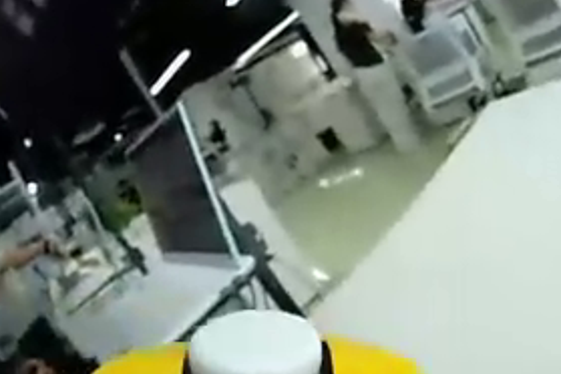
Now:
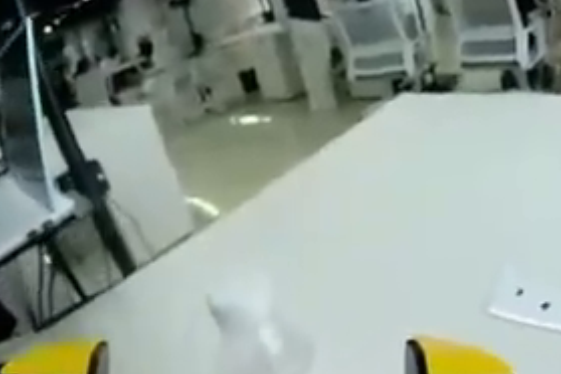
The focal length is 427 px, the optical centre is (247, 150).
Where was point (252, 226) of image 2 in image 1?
[407, 245]
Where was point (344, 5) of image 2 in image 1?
[400, 41]
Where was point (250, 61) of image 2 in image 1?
[324, 121]
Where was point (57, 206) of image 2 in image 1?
[241, 262]
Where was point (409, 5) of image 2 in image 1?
[460, 23]
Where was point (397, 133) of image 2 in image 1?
[498, 137]
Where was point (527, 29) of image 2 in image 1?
out of view
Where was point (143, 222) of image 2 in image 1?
hidden
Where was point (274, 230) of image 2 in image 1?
[428, 242]
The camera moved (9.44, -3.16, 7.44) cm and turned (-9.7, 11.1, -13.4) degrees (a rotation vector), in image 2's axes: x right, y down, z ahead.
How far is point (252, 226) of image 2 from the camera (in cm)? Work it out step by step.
In image 1: (407, 245)
Lens distortion: too large to triangulate
Depth ≈ 64.0 cm
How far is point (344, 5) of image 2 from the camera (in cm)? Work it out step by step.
In image 1: (400, 41)
Lens distortion: too large to triangulate
Depth ≈ 279.3 cm
